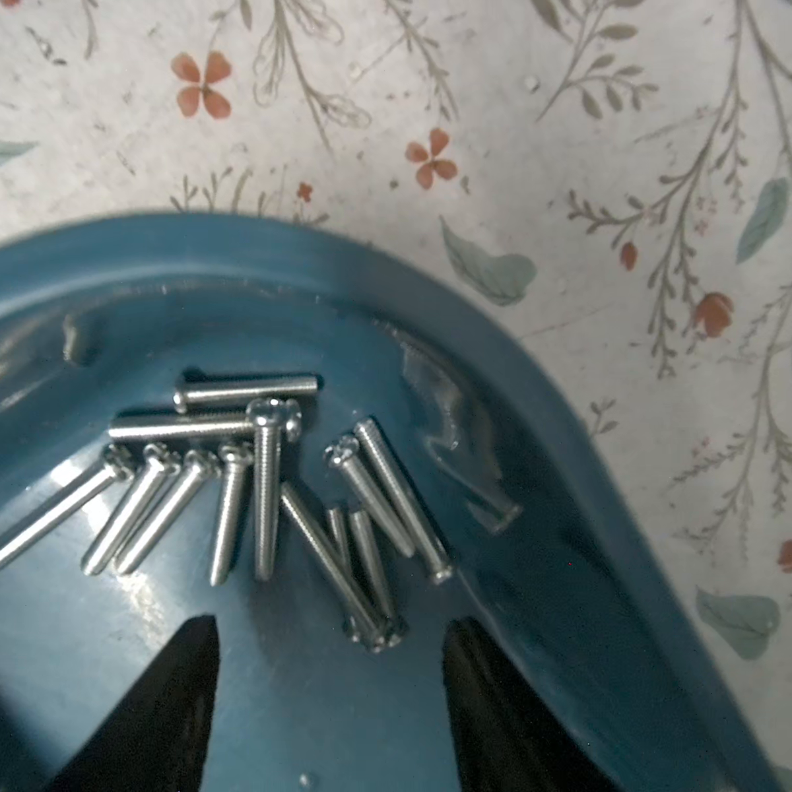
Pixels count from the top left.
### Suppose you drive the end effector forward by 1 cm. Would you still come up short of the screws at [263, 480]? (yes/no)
yes

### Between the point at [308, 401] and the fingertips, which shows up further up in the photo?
the point at [308, 401]

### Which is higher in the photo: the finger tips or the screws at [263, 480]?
the screws at [263, 480]

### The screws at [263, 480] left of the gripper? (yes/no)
yes

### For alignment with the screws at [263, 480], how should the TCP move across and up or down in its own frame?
left by 1.9 cm, up by 2.3 cm

